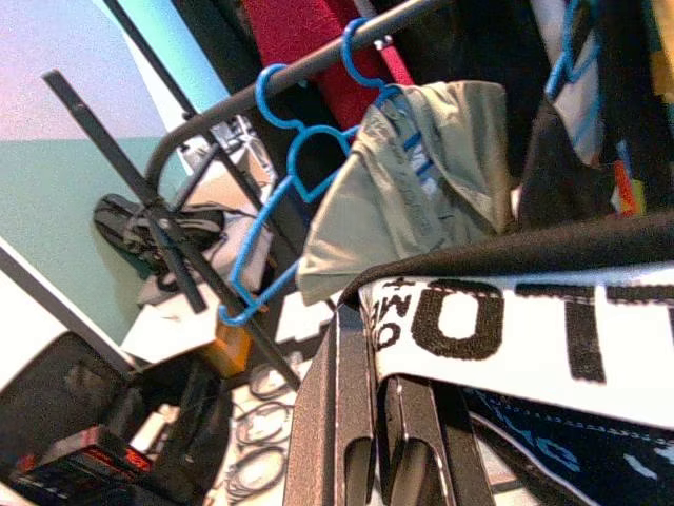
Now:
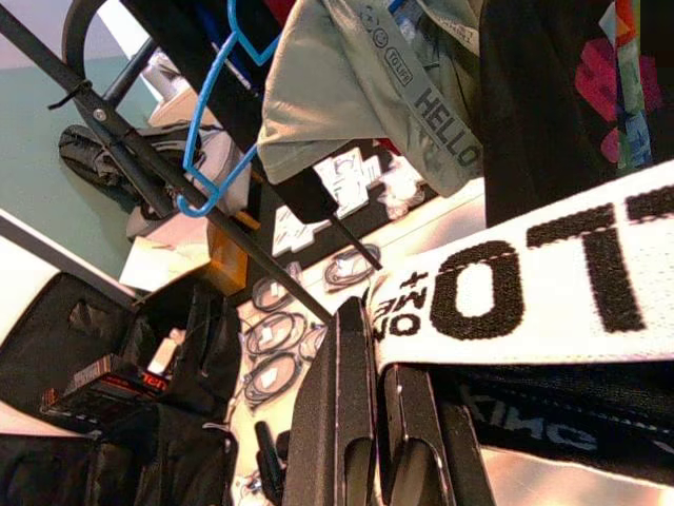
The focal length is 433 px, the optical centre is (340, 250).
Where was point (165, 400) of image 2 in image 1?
[144, 482]
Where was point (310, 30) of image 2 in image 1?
[354, 186]
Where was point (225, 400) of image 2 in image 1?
[204, 490]
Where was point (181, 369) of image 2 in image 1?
[167, 451]
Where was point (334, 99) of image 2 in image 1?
[365, 242]
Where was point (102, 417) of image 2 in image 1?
[73, 493]
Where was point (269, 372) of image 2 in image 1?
[254, 466]
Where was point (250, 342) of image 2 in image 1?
[240, 429]
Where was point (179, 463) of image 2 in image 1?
out of view
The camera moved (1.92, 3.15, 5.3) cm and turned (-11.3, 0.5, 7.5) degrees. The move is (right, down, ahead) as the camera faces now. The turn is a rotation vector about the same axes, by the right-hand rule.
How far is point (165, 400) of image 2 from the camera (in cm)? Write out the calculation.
Match in image 1: (144, 482)
Lens distortion: small
With the camera's turn undone = (144, 482) rotated by (11.3, -0.5, -7.5) degrees = (180, 403)
Shift in x = 180 - 165 = 15 px
Pixels from centre = 180 - 340 = -160 px
Depth = (focal length × move right - pixels from centre × move ahead) / shift = (433 × 1.92 - (-160) × 5.3) / 15 = (831.36 - (-848)) / 15 = 1679.36 / 15 = 112.0 cm
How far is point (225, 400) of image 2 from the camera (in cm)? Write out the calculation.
Match in image 1: (204, 490)
Lens distortion: small
With the camera's turn undone = (204, 490) rotated by (11.3, -0.5, -7.5) degrees = (236, 403)
Shift in x = 236 - 225 = 11 px
Pixels from centre = 236 - 340 = -104 px
Depth = (focal length × move right - pixels from centre × move ahead) / shift = (433 × 1.92 - (-104) × 5.3) / 11 = (831.36 - (-551.2)) / 11 = 1382.56 / 11 = 125.7 cm
